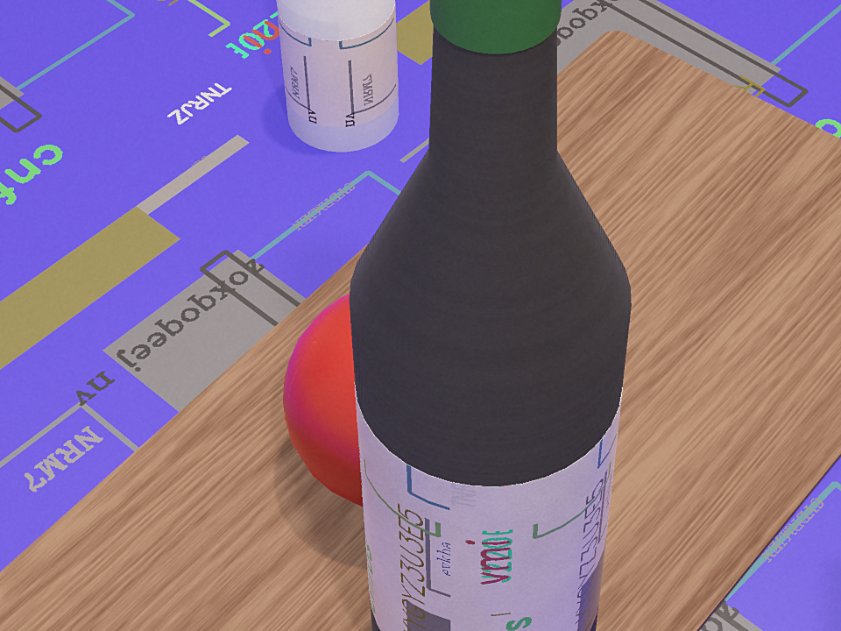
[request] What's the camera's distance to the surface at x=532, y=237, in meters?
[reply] approx. 0.45 m
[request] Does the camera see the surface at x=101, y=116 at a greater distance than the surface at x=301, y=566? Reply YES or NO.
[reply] YES
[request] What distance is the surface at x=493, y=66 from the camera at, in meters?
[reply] approx. 0.41 m
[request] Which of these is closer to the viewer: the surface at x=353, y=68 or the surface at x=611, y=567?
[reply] the surface at x=611, y=567
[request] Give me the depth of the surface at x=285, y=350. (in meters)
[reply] approx. 0.72 m
